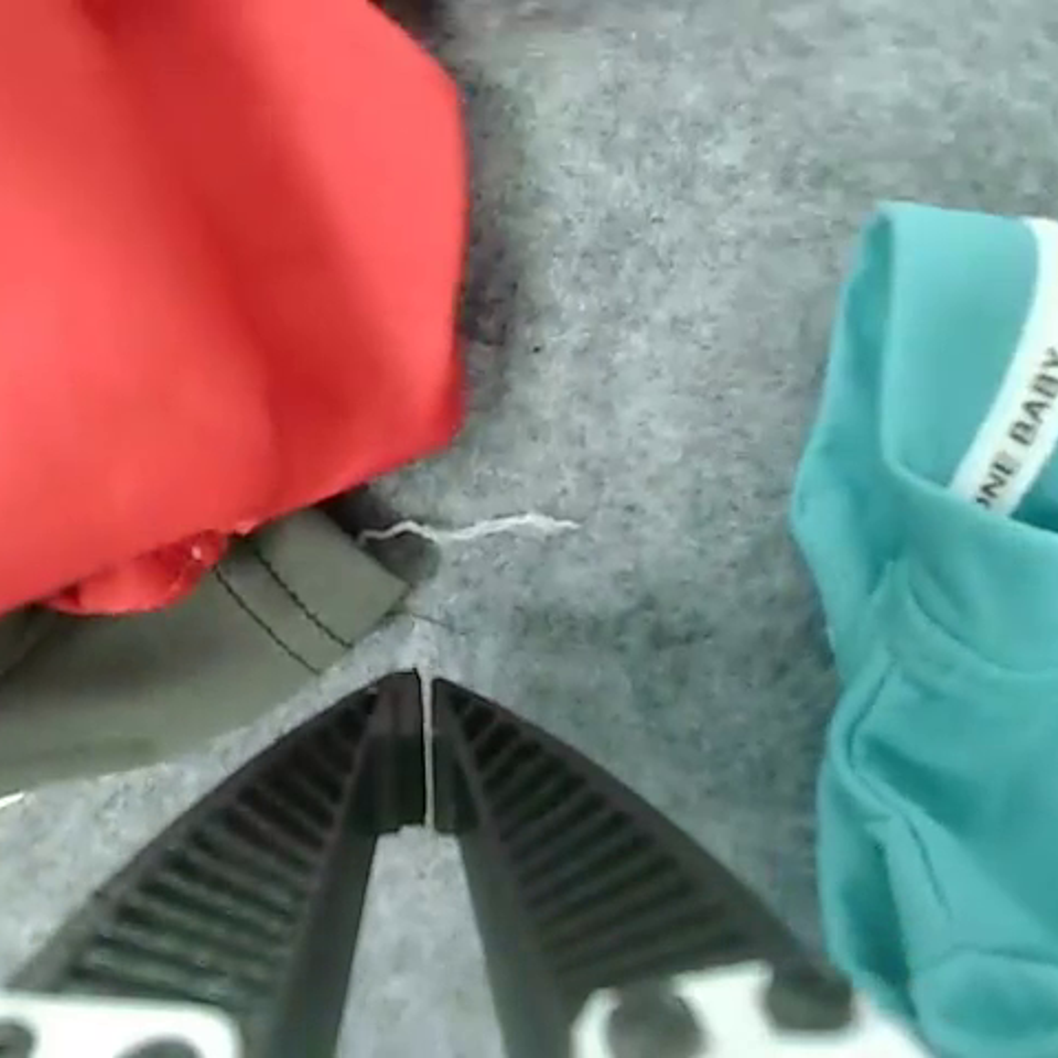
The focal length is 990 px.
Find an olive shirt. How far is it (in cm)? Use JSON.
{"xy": [65, 686], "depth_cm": 14.6}
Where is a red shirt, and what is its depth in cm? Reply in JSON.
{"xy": [65, 287], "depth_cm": 9.3}
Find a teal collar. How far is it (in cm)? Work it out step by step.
Position in the image: (1012, 395)
Endpoints: (1012, 219), (1012, 666)
Apparent span = 666 - 219 = 447 px
True span ≈ 5.9 cm
Depth = focal length × true span / apparent span = 990 × 5.9 / 447 = 13.1 cm
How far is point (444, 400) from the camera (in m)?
0.14
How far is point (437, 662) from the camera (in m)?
0.16
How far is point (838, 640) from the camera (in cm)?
14.4
